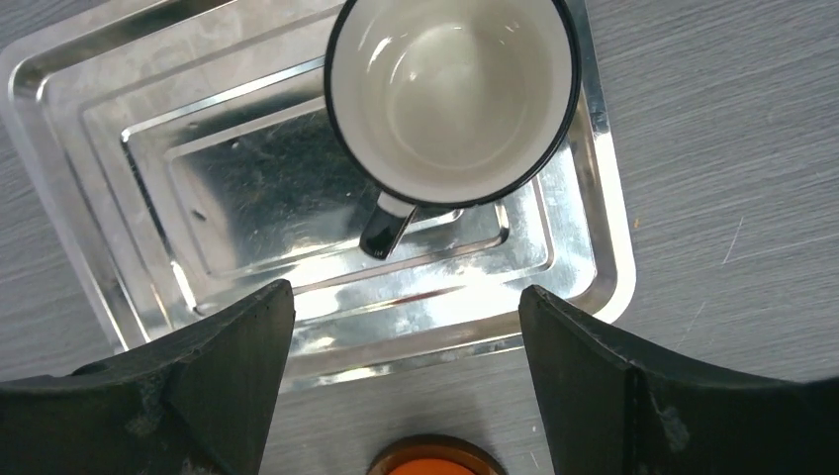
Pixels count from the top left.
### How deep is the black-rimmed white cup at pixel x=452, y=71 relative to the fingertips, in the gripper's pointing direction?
3.0 inches

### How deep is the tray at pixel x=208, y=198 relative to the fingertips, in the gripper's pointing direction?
4.6 inches

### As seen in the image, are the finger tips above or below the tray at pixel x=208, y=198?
below

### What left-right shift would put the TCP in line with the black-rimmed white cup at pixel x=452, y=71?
0.7 inches to the right

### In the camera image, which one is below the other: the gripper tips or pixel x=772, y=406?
pixel x=772, y=406

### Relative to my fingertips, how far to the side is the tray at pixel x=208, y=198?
5.1 inches to the left

